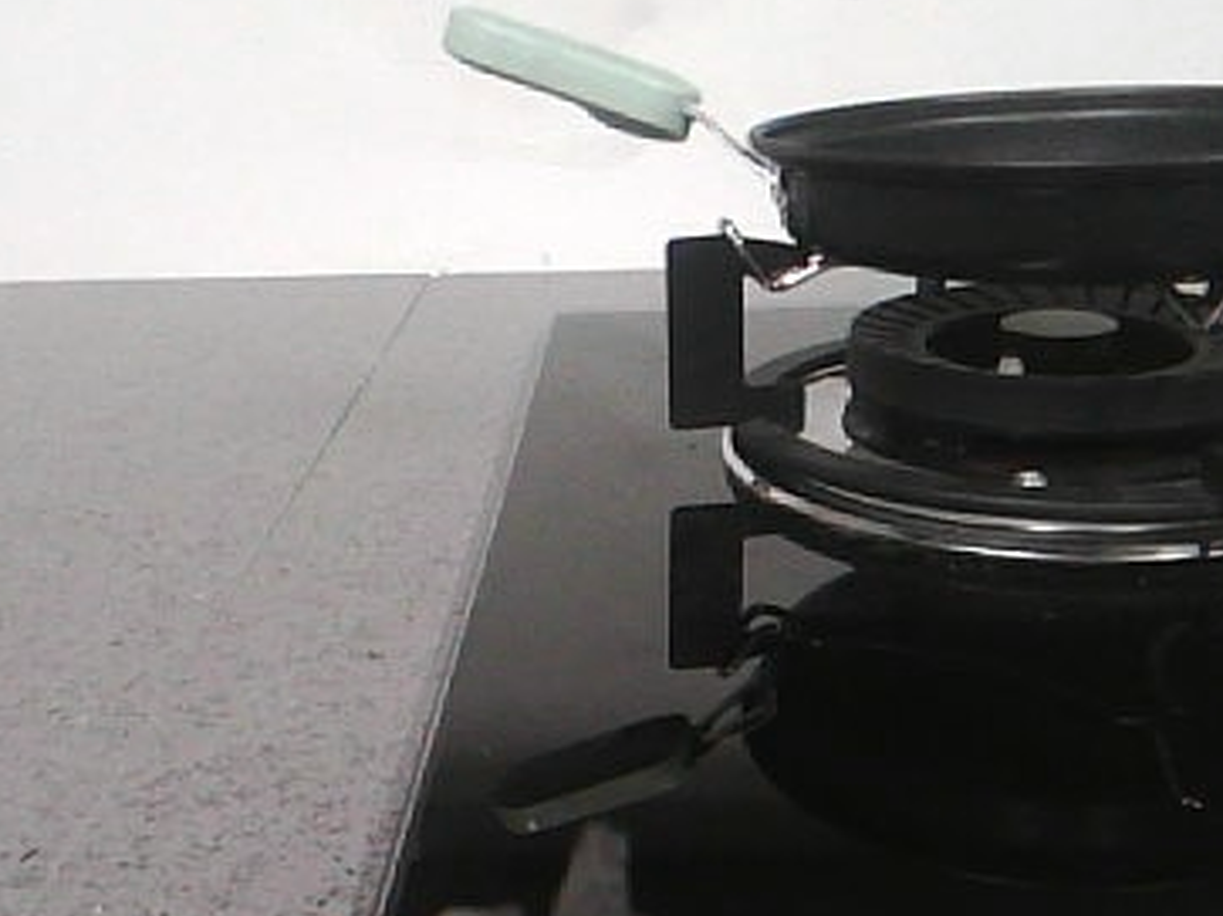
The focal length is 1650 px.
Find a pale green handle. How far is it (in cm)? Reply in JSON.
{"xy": [633, 96], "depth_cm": 39.6}
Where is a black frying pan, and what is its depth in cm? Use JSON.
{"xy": [1052, 207], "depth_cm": 35.2}
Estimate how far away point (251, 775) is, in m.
0.314
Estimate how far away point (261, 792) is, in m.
0.309
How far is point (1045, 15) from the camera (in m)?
0.659
